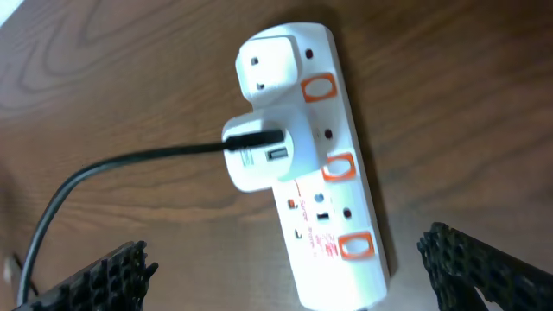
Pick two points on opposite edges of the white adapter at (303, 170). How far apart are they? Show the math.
Actual size ≈ 8.7 cm
Edge pixels: (237, 187), (361, 157)
Apparent size = √((361 - 237)² + (187 - 157)²) = 128 px
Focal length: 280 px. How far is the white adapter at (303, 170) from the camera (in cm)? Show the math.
Distance = focal length · actual size / apparent size = 280 · 8.7 / 128 = 19.0 cm
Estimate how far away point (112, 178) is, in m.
0.355
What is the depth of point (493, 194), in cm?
16.9
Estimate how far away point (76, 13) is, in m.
0.348
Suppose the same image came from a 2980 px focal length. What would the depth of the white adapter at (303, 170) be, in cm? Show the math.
Distance = focal length · actual size / apparent size = 2980 · 8.7 / 128 = 202.5 cm
